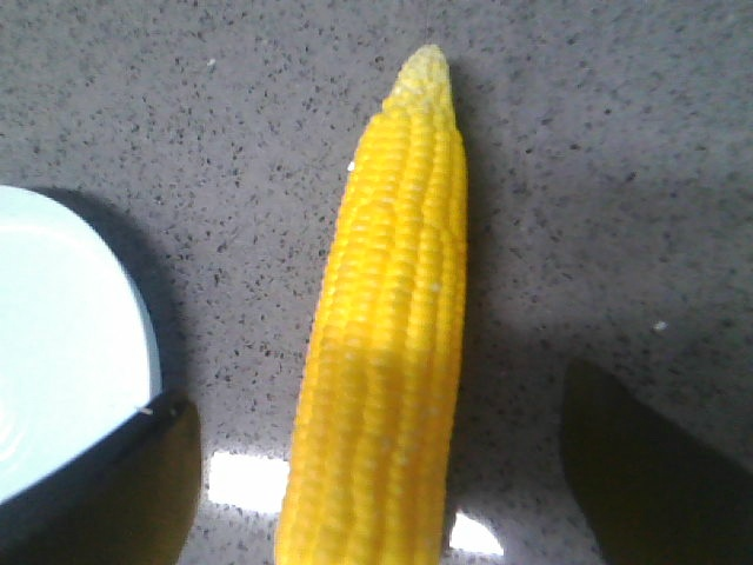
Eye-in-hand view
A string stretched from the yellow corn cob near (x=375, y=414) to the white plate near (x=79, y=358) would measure 14.3 centimeters.
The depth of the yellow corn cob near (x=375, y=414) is 16.1 centimeters.
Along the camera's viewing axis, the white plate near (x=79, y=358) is 23.8 centimeters out.
